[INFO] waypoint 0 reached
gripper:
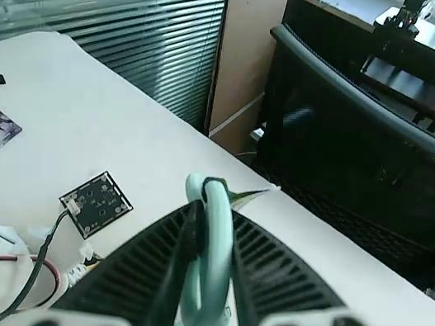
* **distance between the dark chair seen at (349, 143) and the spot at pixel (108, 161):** 38 cm
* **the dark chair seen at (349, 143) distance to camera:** 61 cm
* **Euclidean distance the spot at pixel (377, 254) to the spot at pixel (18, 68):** 75 cm
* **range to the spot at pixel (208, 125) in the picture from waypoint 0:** 129 cm
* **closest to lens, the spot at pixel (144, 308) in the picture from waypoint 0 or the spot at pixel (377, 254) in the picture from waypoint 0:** the spot at pixel (144, 308) in the picture from waypoint 0
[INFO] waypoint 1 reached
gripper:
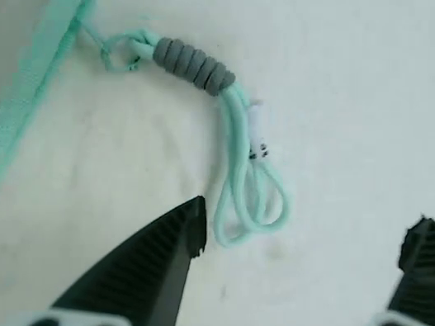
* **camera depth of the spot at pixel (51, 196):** 21 cm
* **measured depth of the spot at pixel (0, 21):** 18 cm
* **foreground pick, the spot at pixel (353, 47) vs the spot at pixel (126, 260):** the spot at pixel (126, 260)
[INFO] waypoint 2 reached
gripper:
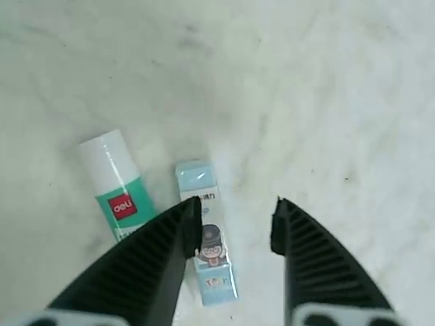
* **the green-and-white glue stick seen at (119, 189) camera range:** 15 cm
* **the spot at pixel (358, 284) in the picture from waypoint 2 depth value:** 9 cm
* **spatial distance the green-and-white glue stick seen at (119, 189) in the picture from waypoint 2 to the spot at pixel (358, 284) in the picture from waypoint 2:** 10 cm
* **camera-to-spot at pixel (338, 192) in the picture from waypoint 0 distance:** 70 cm
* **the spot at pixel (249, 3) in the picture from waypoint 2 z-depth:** 16 cm
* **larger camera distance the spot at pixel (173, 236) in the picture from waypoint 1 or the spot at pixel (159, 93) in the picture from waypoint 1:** the spot at pixel (159, 93) in the picture from waypoint 1
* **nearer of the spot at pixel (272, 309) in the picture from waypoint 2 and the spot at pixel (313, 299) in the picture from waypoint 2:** the spot at pixel (313, 299) in the picture from waypoint 2
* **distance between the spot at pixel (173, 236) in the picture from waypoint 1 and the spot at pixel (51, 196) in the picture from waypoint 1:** 12 cm
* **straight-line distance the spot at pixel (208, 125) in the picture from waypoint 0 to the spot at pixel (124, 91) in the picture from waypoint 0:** 63 cm
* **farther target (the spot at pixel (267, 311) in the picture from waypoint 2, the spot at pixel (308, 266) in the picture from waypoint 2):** the spot at pixel (267, 311) in the picture from waypoint 2
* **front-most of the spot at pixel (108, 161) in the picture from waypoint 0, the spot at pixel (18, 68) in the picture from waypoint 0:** the spot at pixel (108, 161) in the picture from waypoint 0
